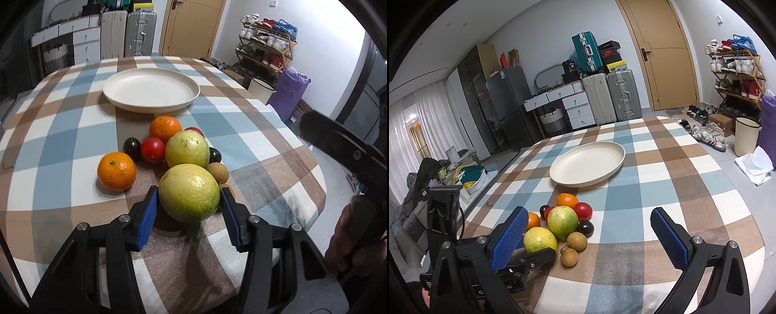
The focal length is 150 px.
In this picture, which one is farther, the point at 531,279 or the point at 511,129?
the point at 511,129

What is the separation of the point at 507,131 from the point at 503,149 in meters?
0.641

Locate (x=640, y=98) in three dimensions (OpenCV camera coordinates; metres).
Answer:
(0.858, -1.167, 2.198)

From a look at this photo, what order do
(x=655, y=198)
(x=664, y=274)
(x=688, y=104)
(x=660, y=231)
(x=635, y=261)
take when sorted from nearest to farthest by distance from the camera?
(x=660, y=231) < (x=664, y=274) < (x=635, y=261) < (x=655, y=198) < (x=688, y=104)

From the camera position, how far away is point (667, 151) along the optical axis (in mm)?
359

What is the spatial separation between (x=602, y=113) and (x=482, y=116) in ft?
8.208

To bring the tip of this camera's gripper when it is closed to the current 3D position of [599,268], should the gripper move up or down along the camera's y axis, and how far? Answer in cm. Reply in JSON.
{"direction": "down", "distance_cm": 10.1}

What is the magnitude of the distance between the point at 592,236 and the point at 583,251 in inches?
1.19

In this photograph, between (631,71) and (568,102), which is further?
(568,102)

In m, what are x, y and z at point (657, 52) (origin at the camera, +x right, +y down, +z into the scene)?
(1.082, -1.848, 1.653)

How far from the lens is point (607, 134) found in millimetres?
581

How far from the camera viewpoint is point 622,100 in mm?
1922

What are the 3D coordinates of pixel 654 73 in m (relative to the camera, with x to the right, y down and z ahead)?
(1.060, -1.530, 1.881)

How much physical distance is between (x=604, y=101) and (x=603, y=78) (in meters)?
0.348

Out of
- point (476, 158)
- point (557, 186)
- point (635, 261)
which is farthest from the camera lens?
point (476, 158)

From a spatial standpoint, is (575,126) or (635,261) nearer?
(635,261)

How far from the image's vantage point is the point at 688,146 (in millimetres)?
346

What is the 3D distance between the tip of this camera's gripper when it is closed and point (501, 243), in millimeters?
83

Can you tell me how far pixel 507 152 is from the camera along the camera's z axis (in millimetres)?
2813

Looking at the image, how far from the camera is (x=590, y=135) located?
0.628 m

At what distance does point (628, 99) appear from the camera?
188.7 centimetres

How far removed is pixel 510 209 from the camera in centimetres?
33.9

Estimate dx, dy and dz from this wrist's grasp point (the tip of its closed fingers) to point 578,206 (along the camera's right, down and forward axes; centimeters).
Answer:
(-1.9, 3.0, 12.0)

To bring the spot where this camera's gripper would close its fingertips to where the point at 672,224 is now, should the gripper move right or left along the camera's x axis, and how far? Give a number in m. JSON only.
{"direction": "right", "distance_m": 0.051}

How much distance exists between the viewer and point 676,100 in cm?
202.8

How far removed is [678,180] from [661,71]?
2.439 meters

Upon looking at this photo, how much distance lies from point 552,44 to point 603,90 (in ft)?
3.956
